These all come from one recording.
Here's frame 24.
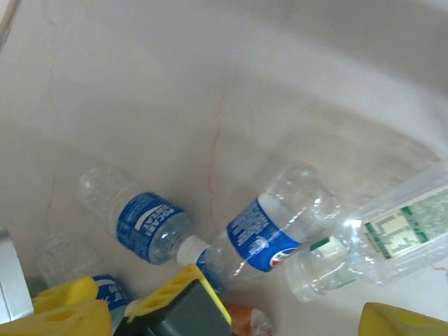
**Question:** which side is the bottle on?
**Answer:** left

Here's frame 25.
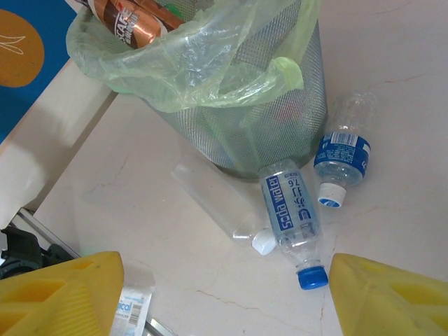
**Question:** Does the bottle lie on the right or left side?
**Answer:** right

